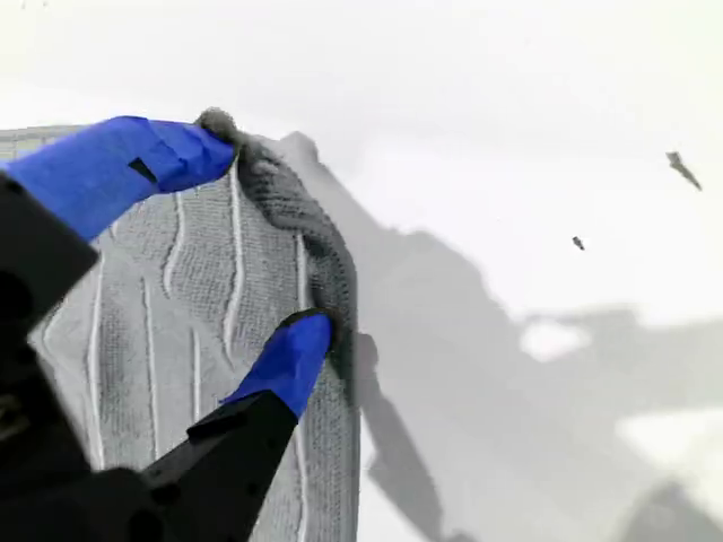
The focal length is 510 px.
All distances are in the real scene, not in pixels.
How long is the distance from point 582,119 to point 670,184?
0.080 feet

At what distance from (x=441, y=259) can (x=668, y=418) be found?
2.64 inches

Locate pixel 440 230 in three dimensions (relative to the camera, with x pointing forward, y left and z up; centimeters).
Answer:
(14.5, -2.1, 1.1)

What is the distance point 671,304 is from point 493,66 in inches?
2.81

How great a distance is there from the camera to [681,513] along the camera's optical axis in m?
0.12

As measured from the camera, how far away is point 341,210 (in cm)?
16.1

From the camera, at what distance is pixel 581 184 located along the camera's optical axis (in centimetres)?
12.3

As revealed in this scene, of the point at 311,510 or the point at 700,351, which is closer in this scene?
the point at 700,351

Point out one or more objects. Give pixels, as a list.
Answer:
- towel [171, 328]

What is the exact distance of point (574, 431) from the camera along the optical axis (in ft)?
0.43

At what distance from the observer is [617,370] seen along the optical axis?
0.408 feet

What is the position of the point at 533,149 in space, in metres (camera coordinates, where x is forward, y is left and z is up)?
(0.127, -0.042, 0.030)

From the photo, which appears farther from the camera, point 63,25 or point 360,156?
point 63,25

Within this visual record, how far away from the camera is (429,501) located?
0.16 m

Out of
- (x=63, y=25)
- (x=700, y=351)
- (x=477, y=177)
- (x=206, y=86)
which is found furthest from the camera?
(x=63, y=25)

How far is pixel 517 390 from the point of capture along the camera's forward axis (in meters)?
0.14

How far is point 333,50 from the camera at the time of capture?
15.4 centimetres
